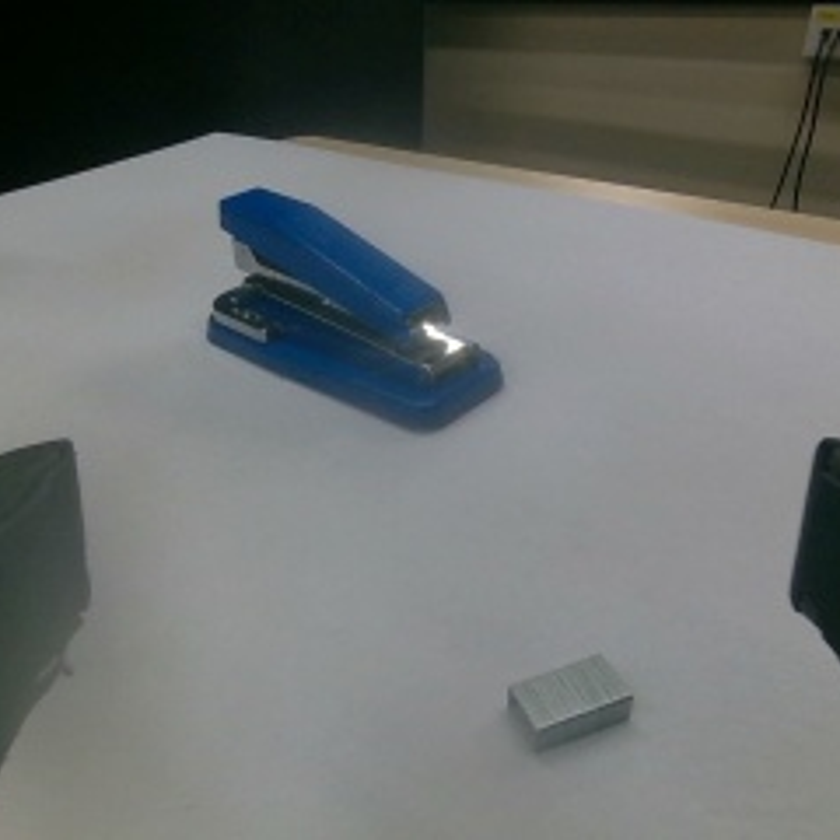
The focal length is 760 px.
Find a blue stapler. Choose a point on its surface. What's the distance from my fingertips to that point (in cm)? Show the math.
Where the fingertips would meet: at (426, 463), depth ~ 11.2 cm
Blue stapler: at (334, 316), depth ~ 30.0 cm
Ahead = object depth - fingertip depth = 30.0 - 11.2 = 18.8 cm
Right of the fingertips ~ -2.1 cm
Down from the fingertips ~ -4.7 cm
Distance = sqrt(ahead**2 + right**2 + down**2) = sqrt(18.8**2 + (-2.1)**2 + (-4.7)**2) = 19.5 cm
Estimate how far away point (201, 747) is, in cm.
17.0
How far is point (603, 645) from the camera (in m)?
0.185
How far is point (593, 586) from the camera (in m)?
0.202
